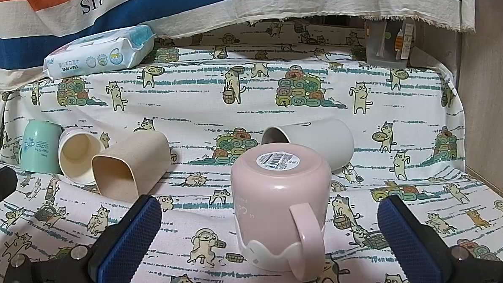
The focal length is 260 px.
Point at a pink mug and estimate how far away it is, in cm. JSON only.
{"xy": [281, 204], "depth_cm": 17.7}
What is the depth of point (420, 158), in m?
0.398
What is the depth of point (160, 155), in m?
0.330
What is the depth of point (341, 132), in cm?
34.5
